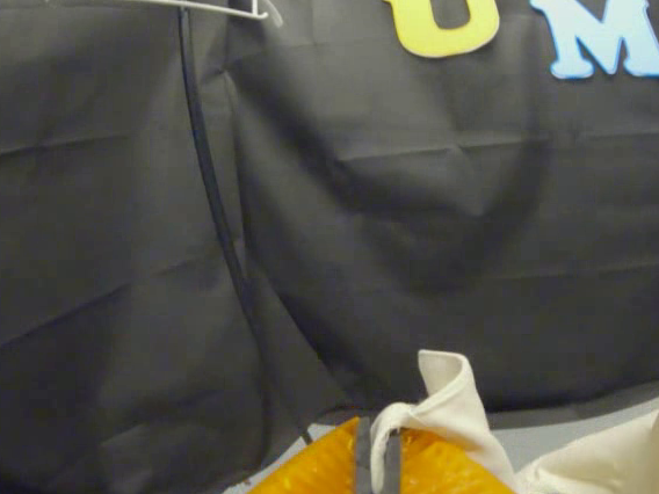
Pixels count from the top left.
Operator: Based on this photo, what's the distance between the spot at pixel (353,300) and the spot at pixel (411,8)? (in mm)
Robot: 873
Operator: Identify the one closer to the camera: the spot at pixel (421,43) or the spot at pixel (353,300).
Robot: spot at pixel (421,43)
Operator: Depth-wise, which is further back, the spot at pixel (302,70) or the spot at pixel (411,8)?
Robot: spot at pixel (302,70)
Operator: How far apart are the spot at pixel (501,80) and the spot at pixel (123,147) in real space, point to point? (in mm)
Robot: 878
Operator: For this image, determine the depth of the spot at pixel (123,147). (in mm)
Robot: 739
